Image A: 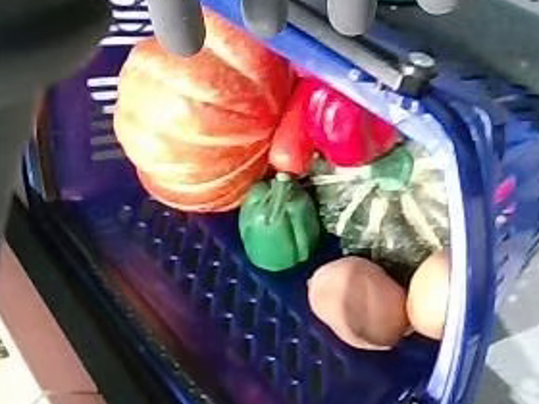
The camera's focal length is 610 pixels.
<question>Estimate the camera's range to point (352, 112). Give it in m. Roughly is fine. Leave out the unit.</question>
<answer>0.45</answer>
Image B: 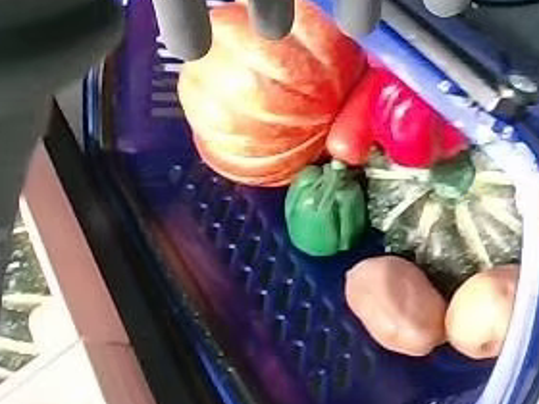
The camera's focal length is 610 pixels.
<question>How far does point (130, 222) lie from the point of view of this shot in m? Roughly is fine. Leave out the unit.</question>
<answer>0.55</answer>
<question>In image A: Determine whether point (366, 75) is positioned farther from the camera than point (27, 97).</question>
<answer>yes</answer>
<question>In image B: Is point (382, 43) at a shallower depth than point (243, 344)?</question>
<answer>yes</answer>
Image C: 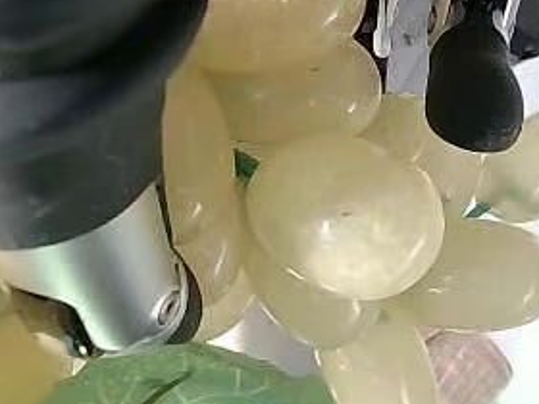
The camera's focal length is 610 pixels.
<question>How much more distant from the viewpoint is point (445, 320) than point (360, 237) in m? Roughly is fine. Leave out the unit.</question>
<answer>0.03</answer>
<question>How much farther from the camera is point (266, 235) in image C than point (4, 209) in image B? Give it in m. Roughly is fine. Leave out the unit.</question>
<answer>0.04</answer>
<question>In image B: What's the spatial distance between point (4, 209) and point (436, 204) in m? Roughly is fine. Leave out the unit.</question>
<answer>0.47</answer>
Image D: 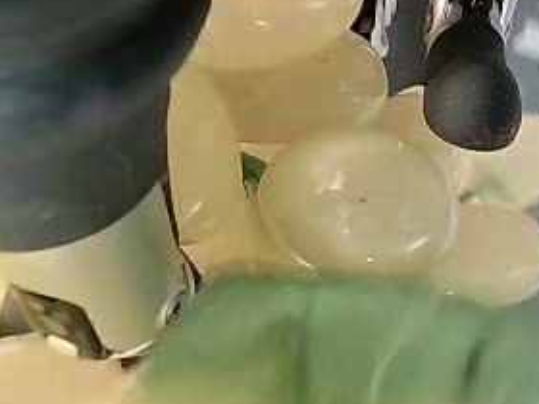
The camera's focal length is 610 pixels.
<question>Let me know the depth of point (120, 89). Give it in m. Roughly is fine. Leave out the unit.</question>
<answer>0.06</answer>
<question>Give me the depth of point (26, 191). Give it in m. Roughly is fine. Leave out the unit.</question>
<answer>0.07</answer>
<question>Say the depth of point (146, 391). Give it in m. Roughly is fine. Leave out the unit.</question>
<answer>0.10</answer>
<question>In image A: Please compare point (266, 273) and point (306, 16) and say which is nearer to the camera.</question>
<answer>point (306, 16)</answer>
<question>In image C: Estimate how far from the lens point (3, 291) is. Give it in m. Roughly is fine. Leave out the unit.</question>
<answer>0.09</answer>
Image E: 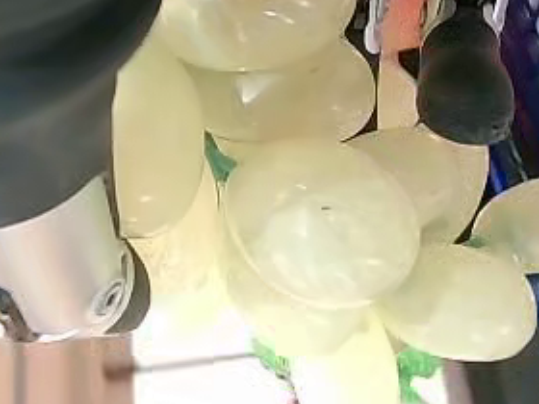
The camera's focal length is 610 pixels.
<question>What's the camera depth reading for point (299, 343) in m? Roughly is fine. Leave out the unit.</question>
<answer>0.11</answer>
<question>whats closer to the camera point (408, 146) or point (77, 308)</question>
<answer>point (77, 308)</answer>
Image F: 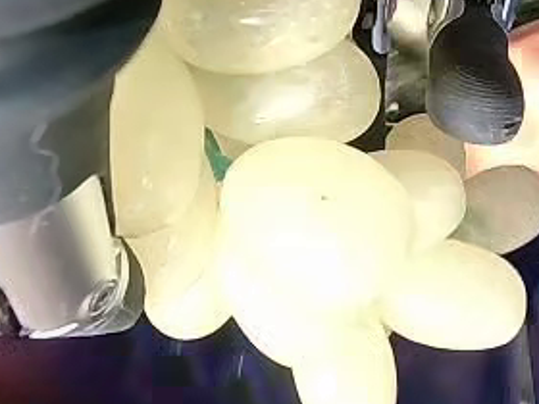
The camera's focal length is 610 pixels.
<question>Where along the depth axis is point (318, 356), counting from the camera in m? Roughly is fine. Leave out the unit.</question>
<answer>0.11</answer>
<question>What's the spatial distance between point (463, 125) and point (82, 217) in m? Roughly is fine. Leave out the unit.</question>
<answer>0.07</answer>
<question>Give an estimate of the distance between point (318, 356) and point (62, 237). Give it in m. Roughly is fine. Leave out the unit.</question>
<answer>0.06</answer>
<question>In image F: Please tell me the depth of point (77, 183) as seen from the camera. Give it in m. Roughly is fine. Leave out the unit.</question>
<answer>0.07</answer>
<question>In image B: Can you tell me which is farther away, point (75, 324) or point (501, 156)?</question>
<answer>point (75, 324)</answer>
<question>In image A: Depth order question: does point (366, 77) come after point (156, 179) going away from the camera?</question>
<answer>no</answer>
